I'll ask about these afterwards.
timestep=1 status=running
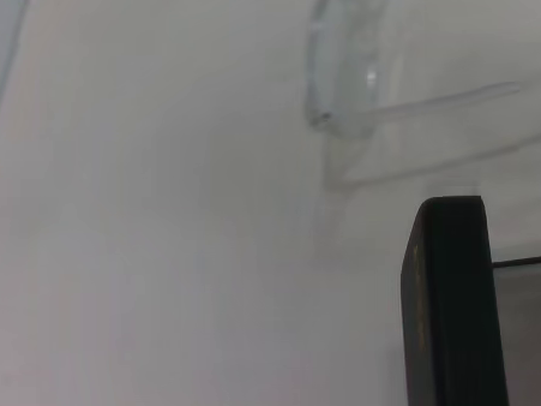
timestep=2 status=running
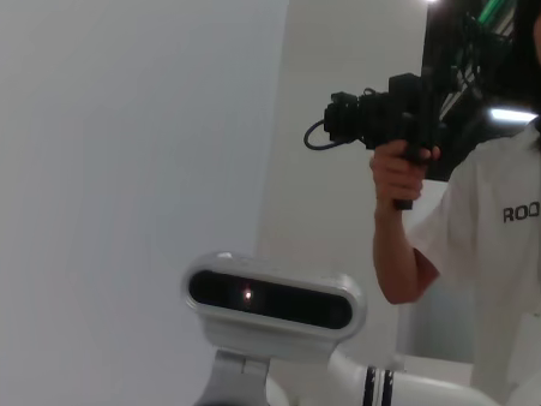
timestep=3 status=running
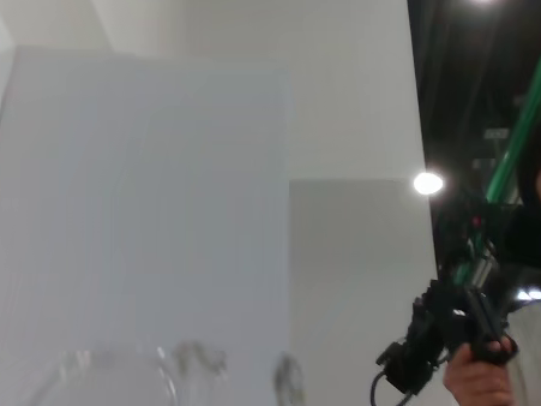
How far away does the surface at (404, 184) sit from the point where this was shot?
204.3 cm or so.
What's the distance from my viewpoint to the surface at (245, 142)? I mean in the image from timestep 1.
Its depth is about 38.9 cm.
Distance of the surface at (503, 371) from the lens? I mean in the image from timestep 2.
About 112.2 cm.
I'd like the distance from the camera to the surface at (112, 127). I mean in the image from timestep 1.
I'd estimate 44.6 cm.
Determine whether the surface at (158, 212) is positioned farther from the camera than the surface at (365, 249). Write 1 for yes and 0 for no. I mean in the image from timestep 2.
0
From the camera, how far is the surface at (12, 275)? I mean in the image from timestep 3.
That's 88.0 cm.
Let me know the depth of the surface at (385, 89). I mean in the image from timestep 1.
About 35.2 cm.
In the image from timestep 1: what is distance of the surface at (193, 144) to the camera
Roughly 40.8 cm from the viewpoint.
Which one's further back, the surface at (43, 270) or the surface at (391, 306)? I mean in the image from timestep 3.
The farther one is the surface at (391, 306).
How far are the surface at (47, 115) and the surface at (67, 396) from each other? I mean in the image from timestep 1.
About 18.2 cm, straight-line.
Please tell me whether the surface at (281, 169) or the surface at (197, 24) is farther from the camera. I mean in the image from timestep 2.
The surface at (281, 169) is further away.
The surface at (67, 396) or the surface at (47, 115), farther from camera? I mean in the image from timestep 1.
Farther: the surface at (47, 115)
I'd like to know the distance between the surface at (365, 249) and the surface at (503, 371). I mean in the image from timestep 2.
70.8 cm or so.
